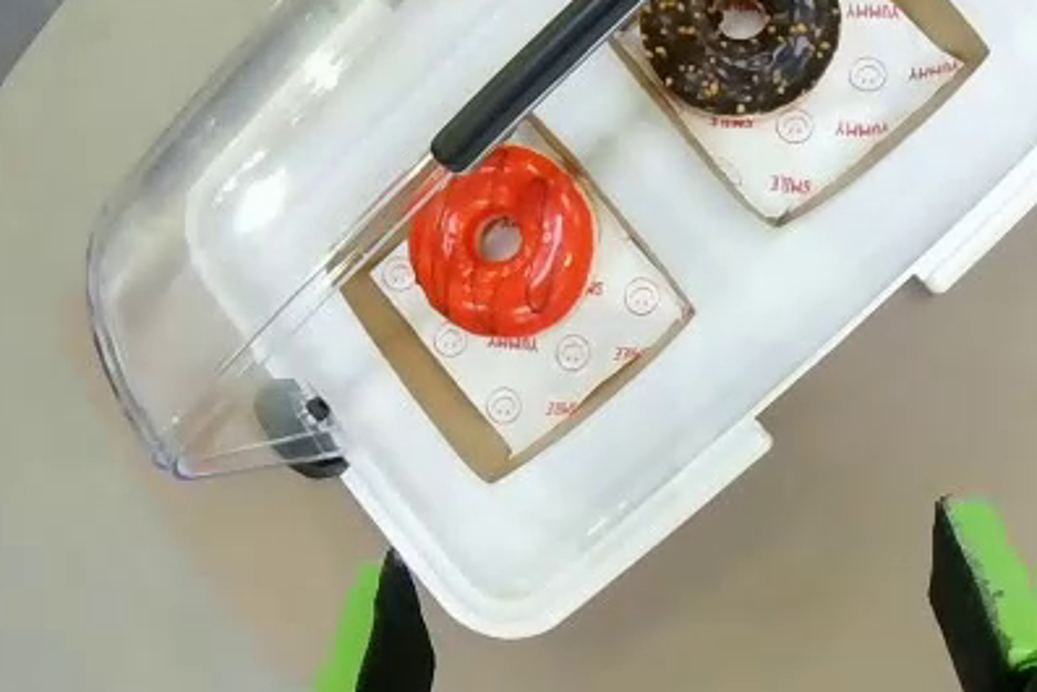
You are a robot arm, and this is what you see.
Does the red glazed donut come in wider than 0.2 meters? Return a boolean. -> False
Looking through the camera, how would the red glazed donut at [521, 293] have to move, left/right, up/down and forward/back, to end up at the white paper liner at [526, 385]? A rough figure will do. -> 0.00 meters to the right, then 0.05 meters down, then 0.03 meters forward
